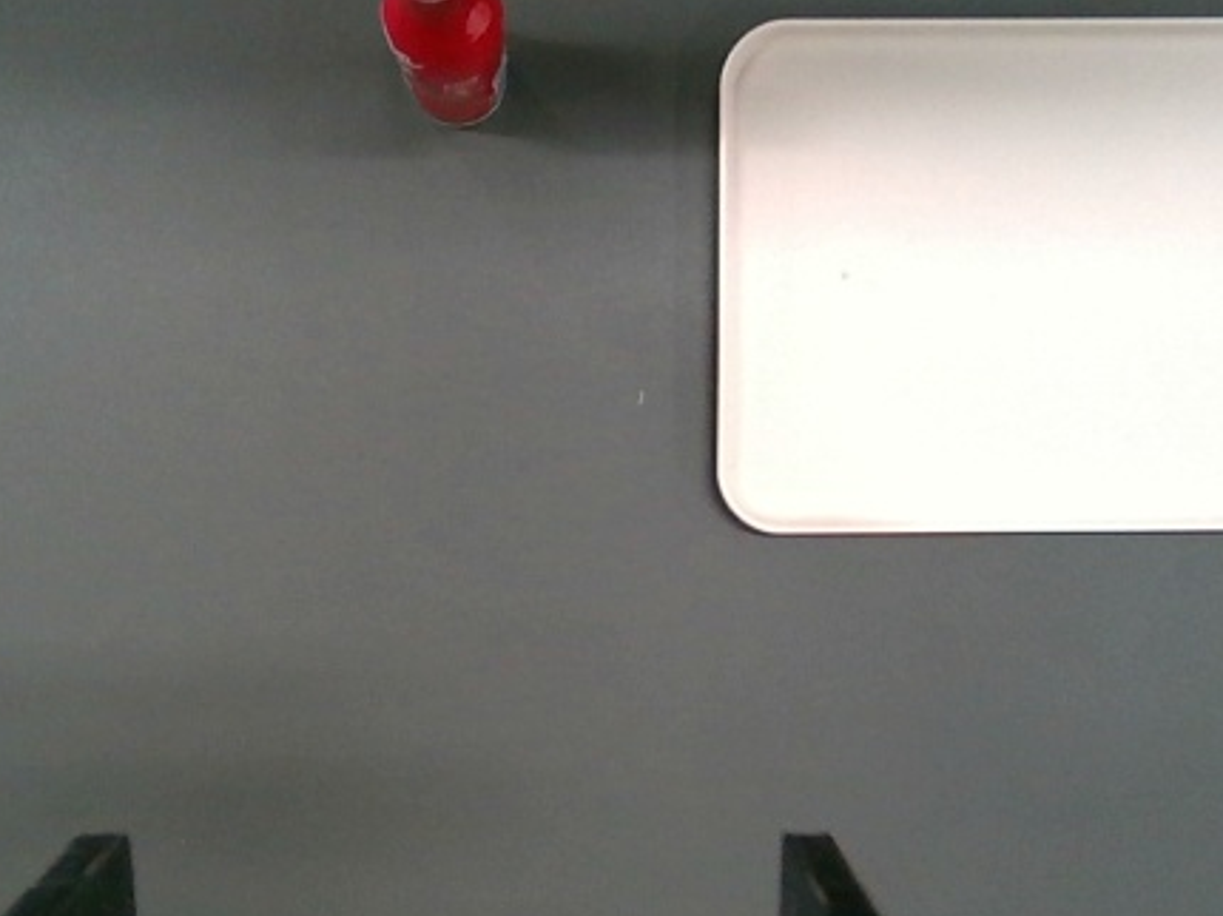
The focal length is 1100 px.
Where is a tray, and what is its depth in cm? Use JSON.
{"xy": [1065, 274], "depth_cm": 57.4}
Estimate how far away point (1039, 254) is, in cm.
57.4
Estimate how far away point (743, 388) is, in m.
0.580
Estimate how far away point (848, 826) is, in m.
0.599
